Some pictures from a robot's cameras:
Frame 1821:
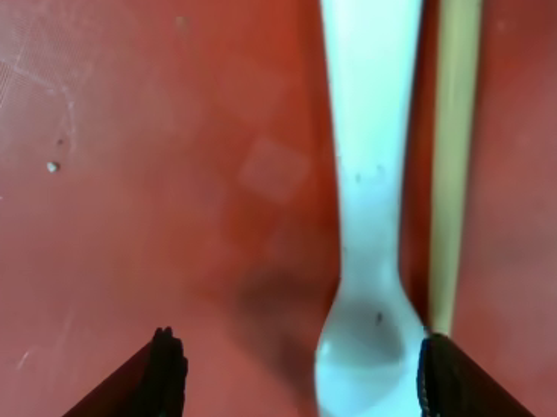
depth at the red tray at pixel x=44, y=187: 11.0 centimetres
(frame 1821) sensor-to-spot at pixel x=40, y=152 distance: 10.7 centimetres
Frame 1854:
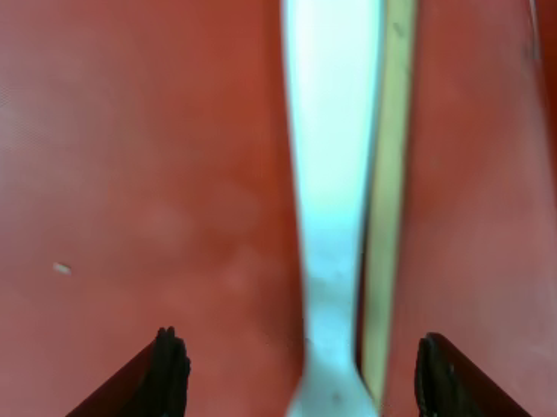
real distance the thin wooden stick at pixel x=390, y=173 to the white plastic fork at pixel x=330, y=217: 1.9 centimetres
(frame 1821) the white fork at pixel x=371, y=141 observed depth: 9.4 centimetres
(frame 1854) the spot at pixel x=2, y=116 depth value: 11.9 centimetres
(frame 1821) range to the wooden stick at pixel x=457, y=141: 10.1 centimetres
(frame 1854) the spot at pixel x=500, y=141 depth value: 12.2 centimetres
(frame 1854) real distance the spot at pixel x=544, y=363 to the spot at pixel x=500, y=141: 6.5 centimetres
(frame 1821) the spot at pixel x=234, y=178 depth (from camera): 10.7 centimetres
